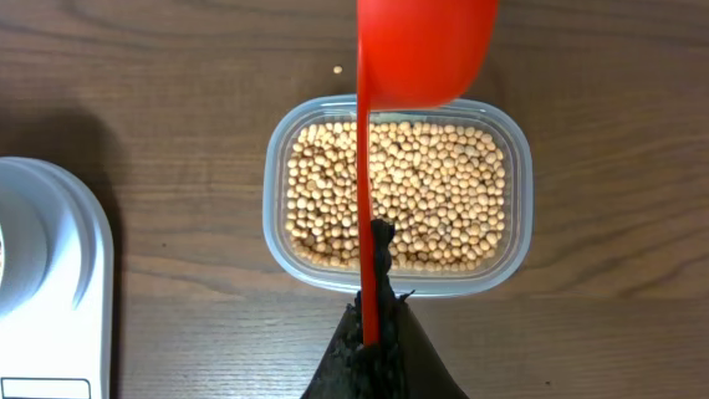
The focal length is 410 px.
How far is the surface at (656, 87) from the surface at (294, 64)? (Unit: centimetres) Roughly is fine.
28
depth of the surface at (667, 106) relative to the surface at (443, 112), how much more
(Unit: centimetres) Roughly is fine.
6
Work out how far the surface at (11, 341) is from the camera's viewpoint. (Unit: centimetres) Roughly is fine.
30
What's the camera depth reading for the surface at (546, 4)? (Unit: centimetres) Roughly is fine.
31
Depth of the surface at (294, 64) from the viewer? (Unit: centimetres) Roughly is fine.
32
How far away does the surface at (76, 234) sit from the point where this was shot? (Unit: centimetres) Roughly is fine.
29
